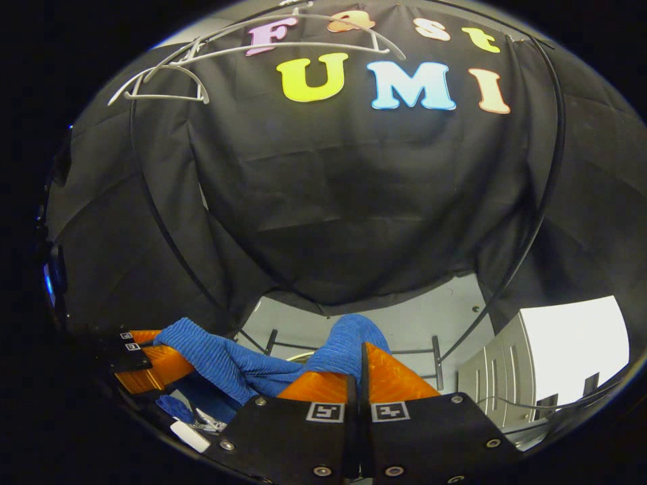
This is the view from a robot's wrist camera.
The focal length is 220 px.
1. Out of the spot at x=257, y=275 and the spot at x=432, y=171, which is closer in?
the spot at x=432, y=171
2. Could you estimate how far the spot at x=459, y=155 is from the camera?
around 75.5 cm
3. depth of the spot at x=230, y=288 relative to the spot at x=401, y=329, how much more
around 14.5 cm
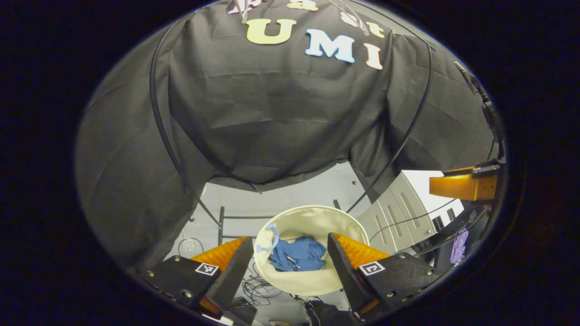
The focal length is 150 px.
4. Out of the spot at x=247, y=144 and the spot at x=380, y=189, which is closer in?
the spot at x=247, y=144
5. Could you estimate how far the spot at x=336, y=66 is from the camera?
around 70.8 cm
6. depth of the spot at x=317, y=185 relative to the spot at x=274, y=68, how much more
around 56.2 cm
